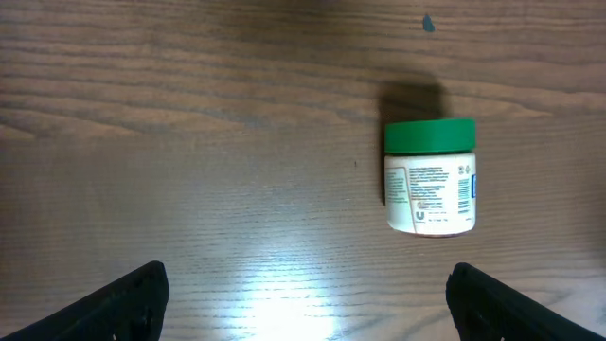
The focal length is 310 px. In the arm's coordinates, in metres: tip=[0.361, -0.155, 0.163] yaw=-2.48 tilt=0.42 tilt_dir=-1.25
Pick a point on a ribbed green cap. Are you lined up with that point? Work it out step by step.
Ribbed green cap: pixel (440, 135)
Going straight down, the gripper lands at: (274, 197)
Offset right in the image ≈ 0.109 m
Offset up in the image ≈ 0.051 m
Image right, in the arm's axes = (cos(yaw), sin(yaw)) = (cos(-2.48), sin(-2.48)) = (-0.789, -0.614)
Image up, in the arm's axes = (-sin(yaw), cos(yaw)) = (0.614, -0.789)
Move = offset right · image right + offset up · image up = 0.109 · (-0.789, -0.614) + 0.051 · (0.614, -0.789) = (-0.055, -0.107) m
New position = tip + move = (0.361, -0.155) + (-0.055, -0.107) = (0.306, -0.262) m
Distance to move = √((-0.055)² + (-0.107)²) = 0.120 m
Lined up (within 0.02 m)? 0.120 ≥ 0.02, so no
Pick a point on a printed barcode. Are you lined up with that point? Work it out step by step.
Printed barcode: pixel (464, 183)
Going straight down, the gripper lands at: (274, 197)
Offset right in the image ≈ 0.128 m
Offset up in the image ≈ 0.018 m
Image right, in the arm's axes = (cos(yaw), sin(yaw)) = (cos(-2.48), sin(-2.48)) = (-0.789, -0.614)
Image up, in the arm's axes = (-sin(yaw), cos(yaw)) = (0.614, -0.789)
Move = offset right · image right + offset up · image up = 0.128 · (-0.789, -0.614) + 0.018 · (0.614, -0.789) = (-0.090, -0.093) m
New position = tip + move = (0.361, -0.155) + (-0.090, -0.093) = (0.271, -0.248) m
Distance to move = √((-0.090)² + (-0.093)²) = 0.129 m
Lined up (within 0.02 m)? 0.129 ≥ 0.02, so no
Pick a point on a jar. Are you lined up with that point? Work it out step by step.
Jar: pixel (430, 156)
Going straight down, the gripper lands at: (274, 197)
Offset right in the image ≈ 0.103 m
Offset up in the image ≈ 0.036 m
Image right, in the arm's axes = (cos(yaw), sin(yaw)) = (cos(-2.48), sin(-2.48)) = (-0.789, -0.614)
Image up, in the arm's axes = (-sin(yaw), cos(yaw)) = (0.614, -0.789)
Move = offset right · image right + offset up · image up = 0.103 · (-0.789, -0.614) + 0.036 · (0.614, -0.789) = (-0.059, -0.092) m
New position = tip + move = (0.361, -0.155) + (-0.059, -0.092) = (0.302, -0.247) m
Distance to move = √((-0.059)² + (-0.092)²) = 0.109 m
Lined up (within 0.02 m)? 0.109 ≥ 0.02, so no
